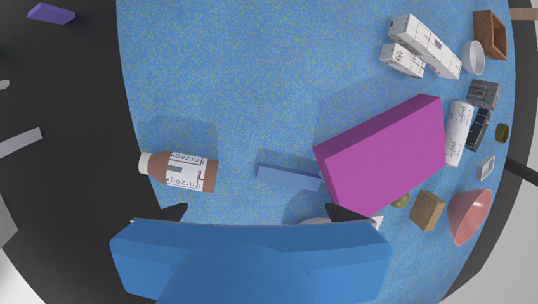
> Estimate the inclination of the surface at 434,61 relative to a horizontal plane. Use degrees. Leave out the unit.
89
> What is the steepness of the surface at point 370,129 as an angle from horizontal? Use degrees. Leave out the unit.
90
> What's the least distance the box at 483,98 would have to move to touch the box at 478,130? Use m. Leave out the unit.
0.053
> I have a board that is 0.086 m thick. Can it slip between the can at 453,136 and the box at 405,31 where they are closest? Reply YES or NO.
NO
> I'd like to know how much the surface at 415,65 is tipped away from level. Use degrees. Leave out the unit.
0
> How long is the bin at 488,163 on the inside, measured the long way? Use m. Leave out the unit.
0.075
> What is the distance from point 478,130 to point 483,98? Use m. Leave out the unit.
0.091
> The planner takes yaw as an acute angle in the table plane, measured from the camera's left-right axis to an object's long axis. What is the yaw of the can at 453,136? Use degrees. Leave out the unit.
79
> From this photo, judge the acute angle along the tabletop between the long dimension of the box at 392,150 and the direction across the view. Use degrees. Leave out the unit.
24
